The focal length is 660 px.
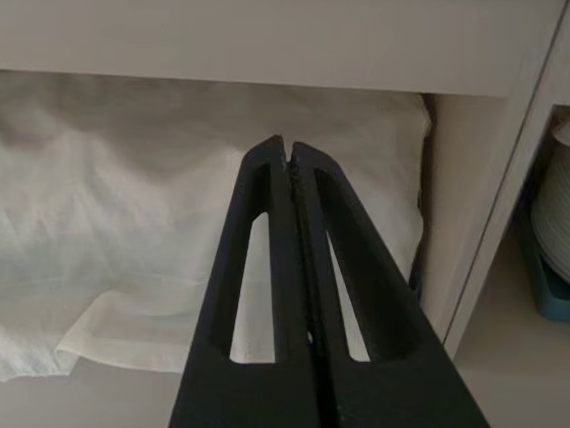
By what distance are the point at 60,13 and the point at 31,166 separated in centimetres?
32.4

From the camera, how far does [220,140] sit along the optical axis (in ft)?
2.46

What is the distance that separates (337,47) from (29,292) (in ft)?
1.76

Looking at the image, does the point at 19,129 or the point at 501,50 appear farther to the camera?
the point at 19,129

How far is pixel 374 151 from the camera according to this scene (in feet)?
2.55

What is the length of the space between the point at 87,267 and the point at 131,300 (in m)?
0.07

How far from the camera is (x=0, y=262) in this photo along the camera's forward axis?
0.81 metres

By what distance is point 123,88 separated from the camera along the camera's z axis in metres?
0.80

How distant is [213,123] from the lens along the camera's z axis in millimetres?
773

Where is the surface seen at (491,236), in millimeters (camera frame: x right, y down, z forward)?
(192, 20, 644)

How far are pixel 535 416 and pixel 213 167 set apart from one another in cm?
51.1

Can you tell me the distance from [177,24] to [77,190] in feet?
1.10

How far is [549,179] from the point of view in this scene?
88.2 cm

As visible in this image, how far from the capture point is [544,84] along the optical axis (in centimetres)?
52.3

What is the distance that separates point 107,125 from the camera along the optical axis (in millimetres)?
756

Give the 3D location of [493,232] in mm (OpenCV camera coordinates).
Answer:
(193, 16, 639)

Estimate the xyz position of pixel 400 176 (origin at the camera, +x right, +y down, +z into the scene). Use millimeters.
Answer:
(131, -45, 780)

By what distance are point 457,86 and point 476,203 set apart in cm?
14.0

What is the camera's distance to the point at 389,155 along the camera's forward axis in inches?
30.71
